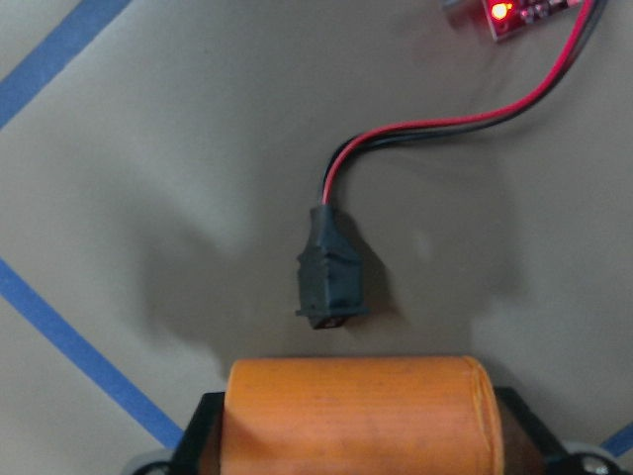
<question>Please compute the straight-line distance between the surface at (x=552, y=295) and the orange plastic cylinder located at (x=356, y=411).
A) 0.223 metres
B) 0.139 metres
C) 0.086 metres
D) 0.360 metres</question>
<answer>C</answer>
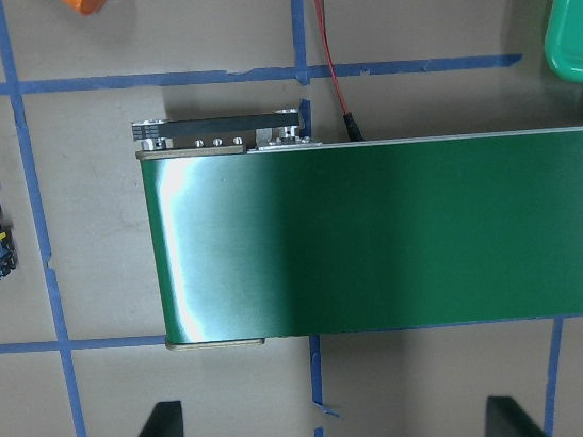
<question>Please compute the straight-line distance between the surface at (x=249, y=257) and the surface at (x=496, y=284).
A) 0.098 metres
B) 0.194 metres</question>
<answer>B</answer>
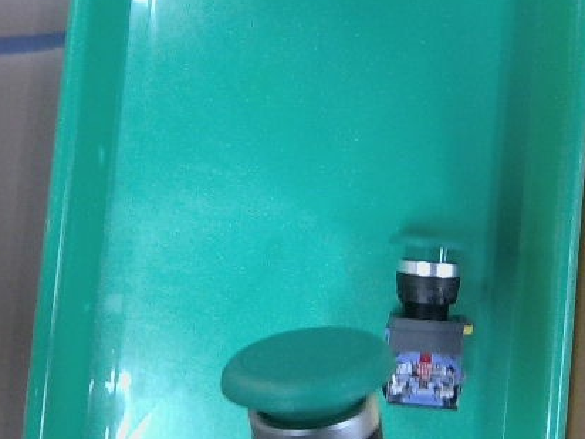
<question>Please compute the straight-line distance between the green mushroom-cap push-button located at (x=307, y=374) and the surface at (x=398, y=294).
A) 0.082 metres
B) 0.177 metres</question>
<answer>B</answer>
